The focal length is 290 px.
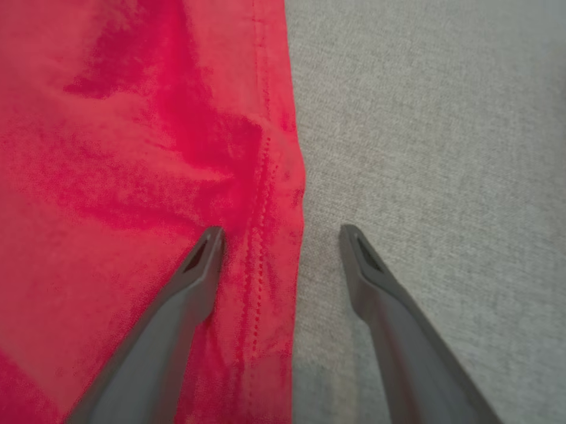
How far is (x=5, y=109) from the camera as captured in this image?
0.108m

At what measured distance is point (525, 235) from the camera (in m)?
0.117

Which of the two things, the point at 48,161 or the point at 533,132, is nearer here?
the point at 48,161

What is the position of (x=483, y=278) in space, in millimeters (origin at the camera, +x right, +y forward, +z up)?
(73, 108, -24)

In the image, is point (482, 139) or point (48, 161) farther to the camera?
point (482, 139)

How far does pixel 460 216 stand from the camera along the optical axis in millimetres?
117

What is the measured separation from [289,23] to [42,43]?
120 millimetres

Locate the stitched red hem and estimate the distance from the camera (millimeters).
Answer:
(265, 235), 99 millimeters

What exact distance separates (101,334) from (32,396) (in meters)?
0.025

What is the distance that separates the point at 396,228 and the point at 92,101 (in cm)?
13.1

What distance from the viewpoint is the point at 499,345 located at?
0.099 metres

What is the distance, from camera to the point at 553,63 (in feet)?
0.576

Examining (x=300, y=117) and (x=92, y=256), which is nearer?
(x=92, y=256)

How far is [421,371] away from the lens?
2.37 inches

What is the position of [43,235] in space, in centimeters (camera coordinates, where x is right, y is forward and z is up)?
(-8.1, 9.3, -0.8)

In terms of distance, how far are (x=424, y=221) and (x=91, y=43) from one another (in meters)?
0.164

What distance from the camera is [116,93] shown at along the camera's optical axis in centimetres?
11.8

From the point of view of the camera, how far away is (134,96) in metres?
0.120
